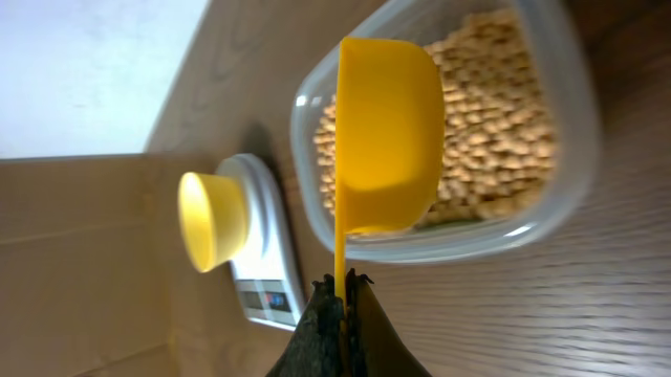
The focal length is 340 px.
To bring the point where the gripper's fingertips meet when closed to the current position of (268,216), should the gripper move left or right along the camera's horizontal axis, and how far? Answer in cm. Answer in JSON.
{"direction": "left", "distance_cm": 7.1}

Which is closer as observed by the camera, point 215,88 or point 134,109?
point 215,88

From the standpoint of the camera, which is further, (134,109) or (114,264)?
(114,264)

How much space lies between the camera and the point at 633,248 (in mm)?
154

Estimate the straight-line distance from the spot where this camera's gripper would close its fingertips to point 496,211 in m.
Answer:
0.09

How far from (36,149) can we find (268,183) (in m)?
0.90

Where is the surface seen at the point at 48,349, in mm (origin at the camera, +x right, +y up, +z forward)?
(-739, -425, 881)

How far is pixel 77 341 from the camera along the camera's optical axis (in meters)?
0.91

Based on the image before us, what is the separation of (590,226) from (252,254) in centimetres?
33.9

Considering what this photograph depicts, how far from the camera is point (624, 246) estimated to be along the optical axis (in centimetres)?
15.6

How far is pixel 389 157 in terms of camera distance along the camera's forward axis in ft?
0.31

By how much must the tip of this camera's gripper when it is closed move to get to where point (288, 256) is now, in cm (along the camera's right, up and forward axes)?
(-4.8, -4.3, 28.6)

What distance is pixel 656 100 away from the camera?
14.3 cm

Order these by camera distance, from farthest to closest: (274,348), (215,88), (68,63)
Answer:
(68,63), (215,88), (274,348)

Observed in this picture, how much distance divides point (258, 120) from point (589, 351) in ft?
1.26

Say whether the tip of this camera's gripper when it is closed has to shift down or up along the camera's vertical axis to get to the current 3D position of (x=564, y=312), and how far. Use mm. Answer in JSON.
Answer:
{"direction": "down", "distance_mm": 32}

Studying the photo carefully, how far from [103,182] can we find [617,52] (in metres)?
1.22

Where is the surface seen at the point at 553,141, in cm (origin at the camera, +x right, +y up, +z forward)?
(8.6, 1.7, 13.2)

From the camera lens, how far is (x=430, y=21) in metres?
0.16

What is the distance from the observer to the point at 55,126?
805 mm

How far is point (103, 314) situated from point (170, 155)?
53.1cm

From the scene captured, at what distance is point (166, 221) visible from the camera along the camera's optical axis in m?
0.92

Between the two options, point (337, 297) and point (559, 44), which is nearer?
point (337, 297)

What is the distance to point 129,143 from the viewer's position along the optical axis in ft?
3.30

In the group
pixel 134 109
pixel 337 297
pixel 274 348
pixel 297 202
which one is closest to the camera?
pixel 337 297

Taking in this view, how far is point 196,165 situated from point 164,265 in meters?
0.51

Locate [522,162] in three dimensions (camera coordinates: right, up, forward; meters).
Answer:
(0.080, 0.010, 0.141)
